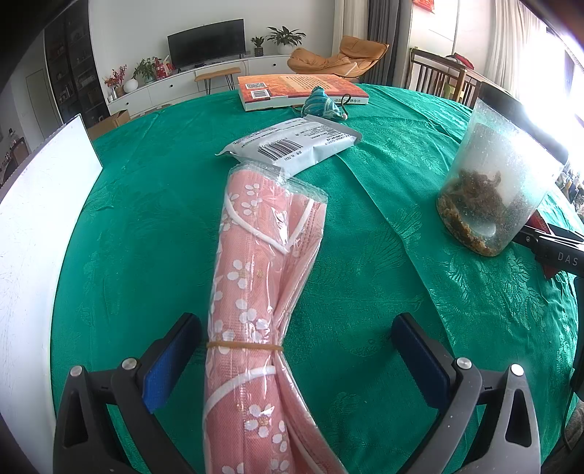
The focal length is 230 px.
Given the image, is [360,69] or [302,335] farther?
[360,69]

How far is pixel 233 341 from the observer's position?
0.076 meters

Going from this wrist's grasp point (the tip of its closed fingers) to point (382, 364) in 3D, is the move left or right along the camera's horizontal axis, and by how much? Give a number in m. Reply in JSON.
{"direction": "right", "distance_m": 0.044}

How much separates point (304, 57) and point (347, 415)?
214.8 centimetres

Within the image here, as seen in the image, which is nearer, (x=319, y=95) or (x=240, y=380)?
(x=240, y=380)

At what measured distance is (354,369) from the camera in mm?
97

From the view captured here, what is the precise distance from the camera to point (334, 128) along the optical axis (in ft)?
0.699

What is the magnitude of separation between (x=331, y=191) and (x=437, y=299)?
0.112m

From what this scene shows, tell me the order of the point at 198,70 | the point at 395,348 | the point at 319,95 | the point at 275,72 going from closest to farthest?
the point at 395,348 → the point at 319,95 → the point at 198,70 → the point at 275,72

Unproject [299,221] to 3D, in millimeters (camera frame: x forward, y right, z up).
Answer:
(123, 2, 16)

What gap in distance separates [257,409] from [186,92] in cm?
282.9

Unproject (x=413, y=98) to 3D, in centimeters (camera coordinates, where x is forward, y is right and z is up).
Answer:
(38.8, 28.2, 36.2)

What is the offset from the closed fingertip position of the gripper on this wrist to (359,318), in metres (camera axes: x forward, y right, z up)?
(-0.018, 0.034, -0.001)

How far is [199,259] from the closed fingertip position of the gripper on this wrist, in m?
0.068

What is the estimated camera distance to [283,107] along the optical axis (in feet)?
0.953

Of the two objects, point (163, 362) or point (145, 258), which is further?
point (145, 258)

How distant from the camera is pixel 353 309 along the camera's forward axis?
115 mm

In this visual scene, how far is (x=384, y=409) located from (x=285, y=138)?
214mm

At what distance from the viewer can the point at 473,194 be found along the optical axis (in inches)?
4.65

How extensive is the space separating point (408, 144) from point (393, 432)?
0.931 feet

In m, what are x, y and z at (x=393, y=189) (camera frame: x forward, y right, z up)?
(0.175, 0.084, 0.053)

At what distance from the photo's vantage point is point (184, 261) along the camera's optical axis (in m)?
0.134

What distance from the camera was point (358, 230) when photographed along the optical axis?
0.486 ft

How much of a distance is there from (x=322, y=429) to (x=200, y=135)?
0.317m

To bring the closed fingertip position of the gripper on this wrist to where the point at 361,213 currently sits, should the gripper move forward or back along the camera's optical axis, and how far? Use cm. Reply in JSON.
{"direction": "forward", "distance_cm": 2.7}

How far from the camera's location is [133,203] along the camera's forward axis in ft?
0.564

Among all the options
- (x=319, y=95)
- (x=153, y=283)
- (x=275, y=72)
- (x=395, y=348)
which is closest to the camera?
(x=395, y=348)
